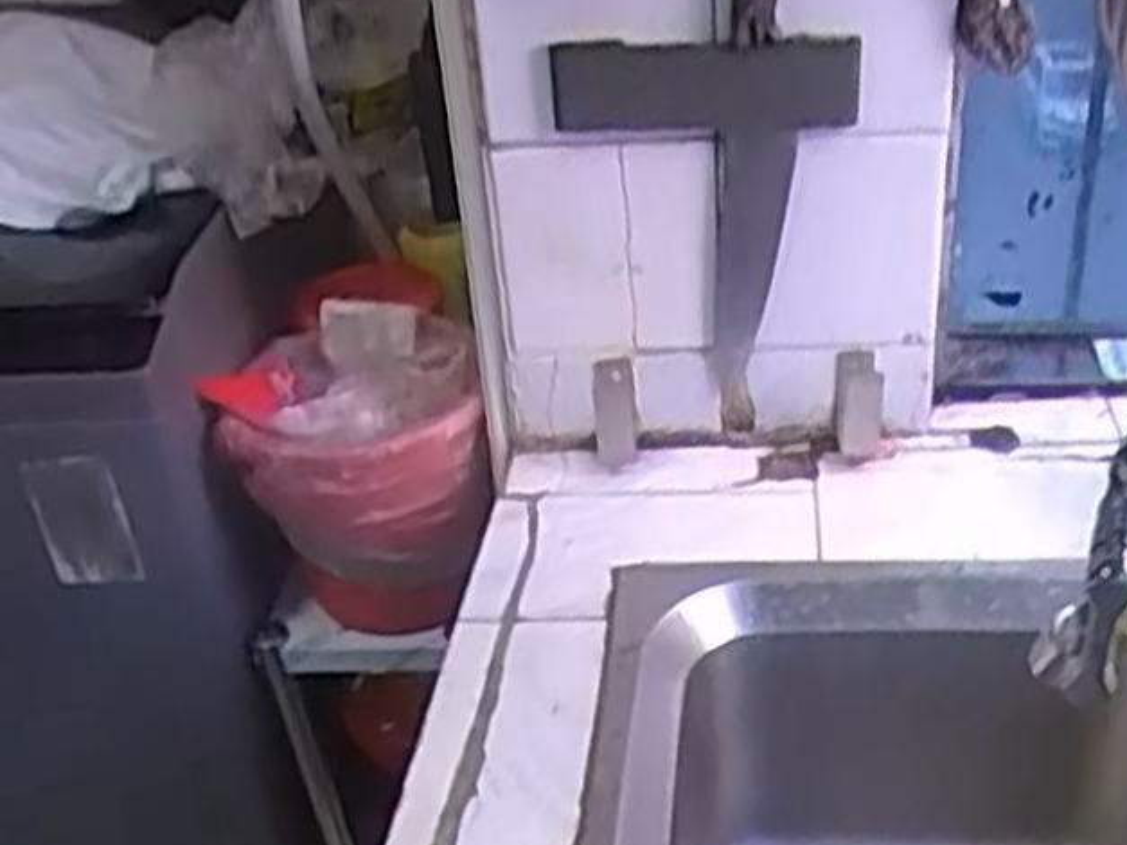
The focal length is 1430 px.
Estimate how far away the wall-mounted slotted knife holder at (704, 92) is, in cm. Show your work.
Opposite edges: (551, 90), (860, 85)
True span ≈ 19.9 cm
Span in pixels = √((860 - 551)² + (90 - 85)²) = 309 px
Distance = focal length · true span / span in pixels = 1430 · 19.9 / 309 = 92.1 cm
